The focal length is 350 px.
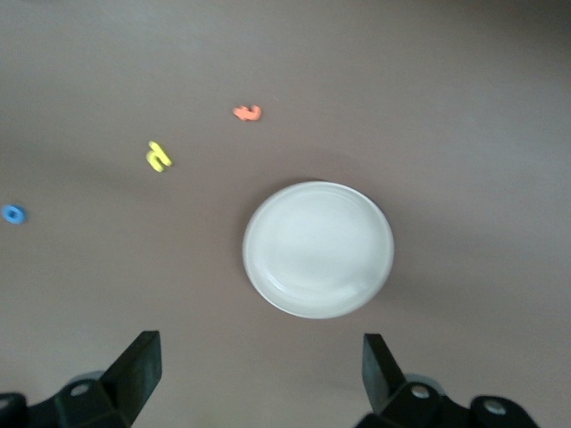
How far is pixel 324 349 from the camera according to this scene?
53.5 cm

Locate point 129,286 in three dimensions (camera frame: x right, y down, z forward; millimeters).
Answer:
(-234, 106, 509)

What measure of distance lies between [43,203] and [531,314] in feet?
2.38

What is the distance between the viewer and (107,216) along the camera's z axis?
478mm

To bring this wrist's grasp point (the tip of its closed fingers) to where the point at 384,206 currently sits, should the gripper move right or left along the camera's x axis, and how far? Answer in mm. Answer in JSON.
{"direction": "right", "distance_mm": 143}

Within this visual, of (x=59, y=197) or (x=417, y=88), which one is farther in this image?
(x=59, y=197)

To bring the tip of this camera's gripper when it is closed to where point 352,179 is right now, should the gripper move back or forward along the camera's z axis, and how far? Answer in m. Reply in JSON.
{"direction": "forward", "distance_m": 0.295}

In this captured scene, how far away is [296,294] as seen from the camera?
50.0 centimetres

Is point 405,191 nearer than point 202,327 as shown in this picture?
Yes

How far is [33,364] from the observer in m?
0.55

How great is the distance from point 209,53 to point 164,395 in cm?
52.6

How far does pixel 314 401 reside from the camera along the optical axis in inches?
22.20

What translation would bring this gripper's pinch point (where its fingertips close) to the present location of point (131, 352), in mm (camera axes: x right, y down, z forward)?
(-47, -8, -36)

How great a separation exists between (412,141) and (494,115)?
0.11 meters

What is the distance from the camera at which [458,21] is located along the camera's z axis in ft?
1.32

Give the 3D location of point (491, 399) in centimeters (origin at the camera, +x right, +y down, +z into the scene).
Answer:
(5.9, 5.3, 9.8)

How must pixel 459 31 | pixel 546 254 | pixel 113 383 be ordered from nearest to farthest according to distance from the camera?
pixel 113 383
pixel 459 31
pixel 546 254

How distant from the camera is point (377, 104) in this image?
1.412 feet

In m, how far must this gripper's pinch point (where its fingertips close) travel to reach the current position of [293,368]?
0.42

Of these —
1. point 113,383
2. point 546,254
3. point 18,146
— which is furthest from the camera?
point 546,254

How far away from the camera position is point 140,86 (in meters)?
0.43

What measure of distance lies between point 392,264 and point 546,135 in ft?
0.84

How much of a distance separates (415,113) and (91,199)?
44.5 centimetres

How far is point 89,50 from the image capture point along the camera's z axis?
416 mm

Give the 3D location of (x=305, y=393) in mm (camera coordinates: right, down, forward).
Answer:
(29, 291, 560)

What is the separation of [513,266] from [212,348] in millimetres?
463
